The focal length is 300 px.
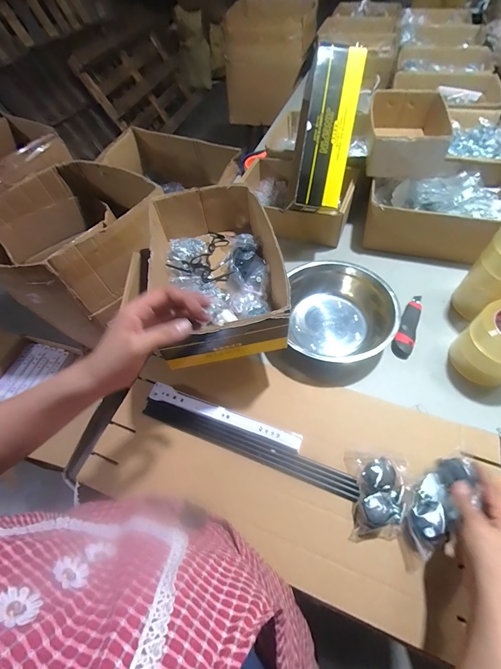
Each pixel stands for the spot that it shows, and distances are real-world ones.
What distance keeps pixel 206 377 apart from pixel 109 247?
1.219 ft

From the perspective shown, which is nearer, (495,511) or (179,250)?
(495,511)

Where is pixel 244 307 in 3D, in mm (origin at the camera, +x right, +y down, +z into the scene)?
(-11, -48, 526)

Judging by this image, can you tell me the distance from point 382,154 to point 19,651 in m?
0.888

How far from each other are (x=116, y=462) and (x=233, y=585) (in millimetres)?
377

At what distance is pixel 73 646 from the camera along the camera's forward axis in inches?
7.08

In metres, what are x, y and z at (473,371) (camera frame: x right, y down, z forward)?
(0.410, 0.067, 0.548)

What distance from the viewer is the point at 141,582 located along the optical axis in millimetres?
215

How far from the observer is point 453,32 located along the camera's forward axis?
1.244 m

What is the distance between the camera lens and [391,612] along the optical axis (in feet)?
1.333

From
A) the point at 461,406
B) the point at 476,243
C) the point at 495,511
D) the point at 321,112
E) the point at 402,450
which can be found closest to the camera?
the point at 495,511

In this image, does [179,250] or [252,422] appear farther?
[179,250]

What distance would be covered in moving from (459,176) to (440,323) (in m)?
0.416

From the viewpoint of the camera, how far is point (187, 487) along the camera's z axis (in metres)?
0.527

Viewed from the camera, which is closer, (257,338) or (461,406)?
(257,338)

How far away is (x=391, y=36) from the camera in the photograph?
48.80 inches

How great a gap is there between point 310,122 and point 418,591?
0.819 m

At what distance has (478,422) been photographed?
0.528 metres

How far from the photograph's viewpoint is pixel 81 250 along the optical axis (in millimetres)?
661

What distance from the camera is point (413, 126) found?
0.821m

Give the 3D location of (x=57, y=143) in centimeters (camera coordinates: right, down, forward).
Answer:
(-58.0, -57.3, 89.4)

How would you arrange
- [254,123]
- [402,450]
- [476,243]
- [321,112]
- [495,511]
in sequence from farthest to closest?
[254,123] > [476,243] > [321,112] > [402,450] > [495,511]

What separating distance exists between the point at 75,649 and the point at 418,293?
2.485 ft
